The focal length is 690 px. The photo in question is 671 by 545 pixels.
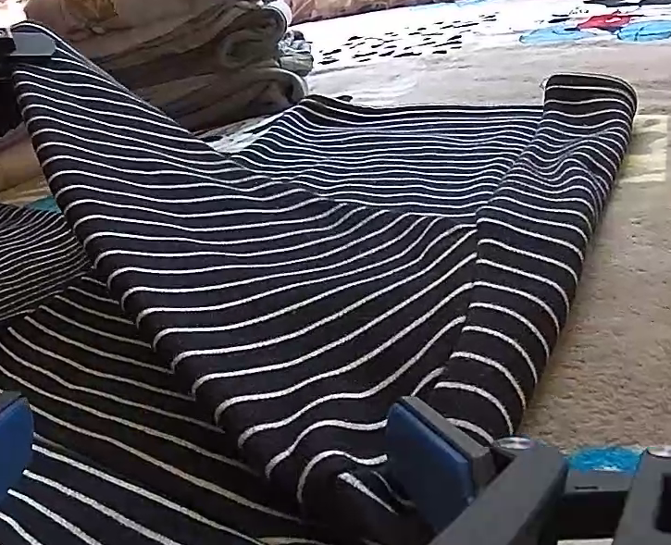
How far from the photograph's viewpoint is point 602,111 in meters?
0.362

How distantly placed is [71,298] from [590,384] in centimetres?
21.5

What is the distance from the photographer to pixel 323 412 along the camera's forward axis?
176mm

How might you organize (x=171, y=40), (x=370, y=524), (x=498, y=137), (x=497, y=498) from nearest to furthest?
1. (x=497, y=498)
2. (x=370, y=524)
3. (x=498, y=137)
4. (x=171, y=40)

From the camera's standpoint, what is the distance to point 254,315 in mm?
216

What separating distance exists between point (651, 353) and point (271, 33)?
20.23 inches

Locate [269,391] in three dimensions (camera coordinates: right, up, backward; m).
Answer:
(-0.017, -0.032, -0.183)

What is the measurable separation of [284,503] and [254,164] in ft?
0.962

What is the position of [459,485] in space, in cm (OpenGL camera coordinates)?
(2.0, -3.3, -10.3)

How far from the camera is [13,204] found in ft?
1.626

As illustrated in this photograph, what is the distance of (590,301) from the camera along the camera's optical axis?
22.7 cm

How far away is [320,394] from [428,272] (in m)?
0.073

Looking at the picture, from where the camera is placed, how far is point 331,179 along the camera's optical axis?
0.360m

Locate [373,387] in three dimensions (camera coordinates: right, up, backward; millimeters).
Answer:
(11, -31, -185)

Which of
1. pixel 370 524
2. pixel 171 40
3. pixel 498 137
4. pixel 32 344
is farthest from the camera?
pixel 171 40

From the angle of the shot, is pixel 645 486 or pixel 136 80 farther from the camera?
pixel 136 80

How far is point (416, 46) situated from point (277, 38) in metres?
0.245

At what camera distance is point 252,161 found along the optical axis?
0.428 metres

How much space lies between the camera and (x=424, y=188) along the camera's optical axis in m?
0.316

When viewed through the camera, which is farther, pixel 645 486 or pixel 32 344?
pixel 32 344

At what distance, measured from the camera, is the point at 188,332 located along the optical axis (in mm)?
203

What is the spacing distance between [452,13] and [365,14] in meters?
0.302

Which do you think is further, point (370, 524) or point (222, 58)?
point (222, 58)
